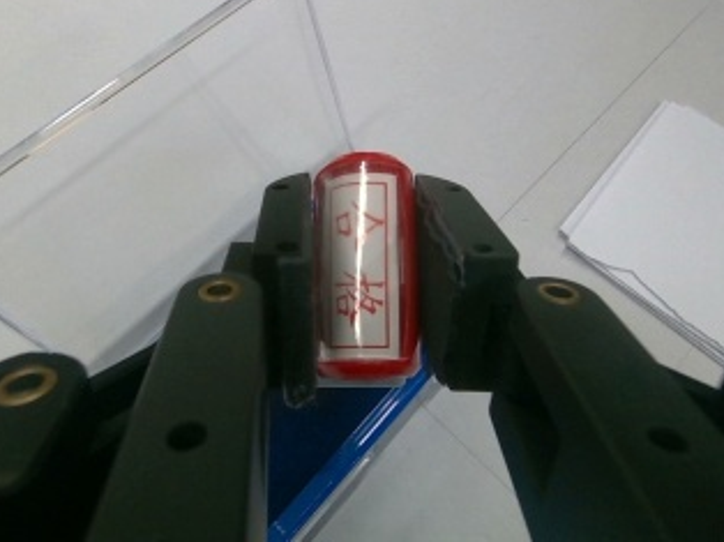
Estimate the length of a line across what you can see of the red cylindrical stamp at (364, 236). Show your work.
True size ≈ 4.8 cm
Edge pixels: (362, 153), (369, 379)
Size in the image = √((369 − 362)² + (379 − 153)²) = 226 px
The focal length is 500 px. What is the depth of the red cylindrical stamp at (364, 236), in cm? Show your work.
Depth = focal length × true size ÷ size in the image = 500 × 4.8 ÷ 226 = 10.6 cm
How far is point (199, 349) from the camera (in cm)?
6.7
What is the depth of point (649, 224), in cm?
22.0
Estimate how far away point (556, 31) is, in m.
0.270
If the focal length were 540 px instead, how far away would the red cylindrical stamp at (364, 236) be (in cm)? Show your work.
Depth = focal length × true size ÷ size in the image = 540 × 4.8 ÷ 226 = 11.5 cm
